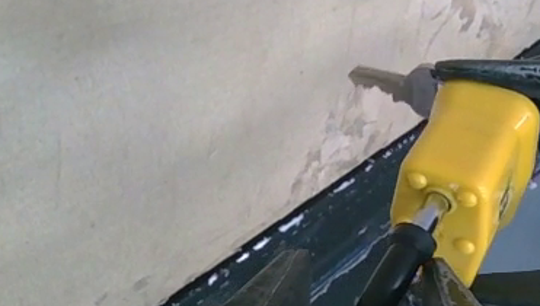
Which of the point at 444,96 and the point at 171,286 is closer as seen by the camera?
the point at 444,96

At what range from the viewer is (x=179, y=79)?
0.281 metres

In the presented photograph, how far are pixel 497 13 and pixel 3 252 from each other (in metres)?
0.365

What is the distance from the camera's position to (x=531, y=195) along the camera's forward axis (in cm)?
62.9

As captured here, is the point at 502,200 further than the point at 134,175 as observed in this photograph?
No

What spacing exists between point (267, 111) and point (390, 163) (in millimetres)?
130

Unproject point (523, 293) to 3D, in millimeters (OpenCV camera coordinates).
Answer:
(67, 38, 157)

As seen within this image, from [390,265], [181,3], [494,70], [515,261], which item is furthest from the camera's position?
[515,261]

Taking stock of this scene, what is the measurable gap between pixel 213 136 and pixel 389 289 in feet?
0.618

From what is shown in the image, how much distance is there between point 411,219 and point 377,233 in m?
0.296

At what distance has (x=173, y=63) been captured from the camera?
27.7cm

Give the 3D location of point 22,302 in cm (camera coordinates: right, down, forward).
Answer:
(-9.5, 5.9, 27.0)

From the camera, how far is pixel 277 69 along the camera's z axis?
319 mm

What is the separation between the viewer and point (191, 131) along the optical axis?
296mm

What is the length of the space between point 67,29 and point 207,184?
10.4cm

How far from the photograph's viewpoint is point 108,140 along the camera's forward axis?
0.269 meters

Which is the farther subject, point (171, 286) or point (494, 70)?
point (171, 286)

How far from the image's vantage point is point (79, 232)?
27.6cm

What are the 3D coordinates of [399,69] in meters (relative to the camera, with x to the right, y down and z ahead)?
(0.083, -0.054, 0.393)

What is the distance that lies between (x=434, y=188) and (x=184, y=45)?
0.528 ft

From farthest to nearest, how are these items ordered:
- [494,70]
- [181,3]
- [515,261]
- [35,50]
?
[515,261]
[181,3]
[35,50]
[494,70]

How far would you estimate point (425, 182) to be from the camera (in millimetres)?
143

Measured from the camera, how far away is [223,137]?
311 millimetres
